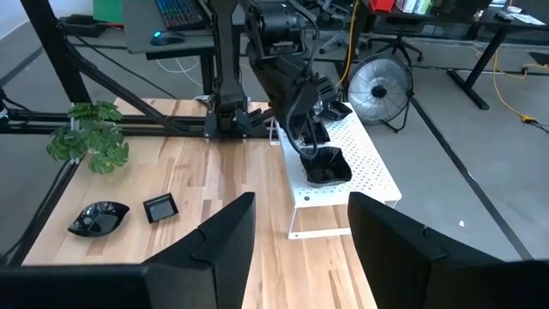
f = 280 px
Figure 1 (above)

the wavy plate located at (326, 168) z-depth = 57 centimetres.
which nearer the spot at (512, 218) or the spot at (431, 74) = The spot at (512, 218).
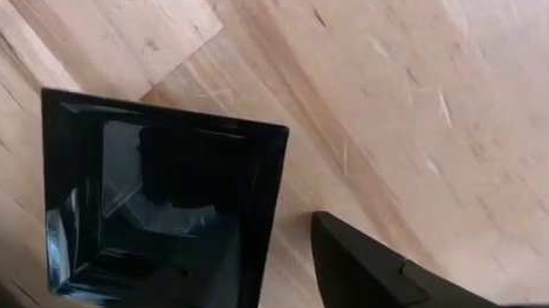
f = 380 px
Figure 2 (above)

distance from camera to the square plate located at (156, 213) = 11 centimetres.
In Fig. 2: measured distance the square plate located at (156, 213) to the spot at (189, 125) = 3 centimetres.
